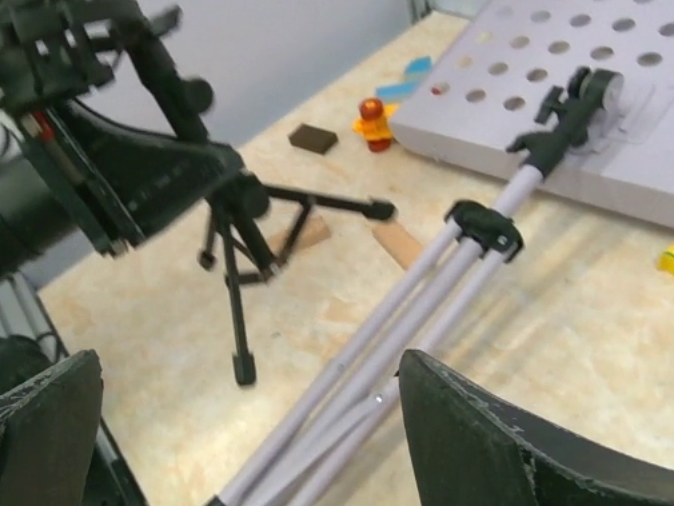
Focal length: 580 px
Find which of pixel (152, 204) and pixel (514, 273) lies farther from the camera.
I think pixel (514, 273).
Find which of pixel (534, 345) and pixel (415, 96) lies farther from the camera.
I think pixel (415, 96).
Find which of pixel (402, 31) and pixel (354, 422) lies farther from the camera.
I think pixel (402, 31).
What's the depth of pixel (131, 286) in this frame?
The camera is 653 mm from pixel (131, 286).
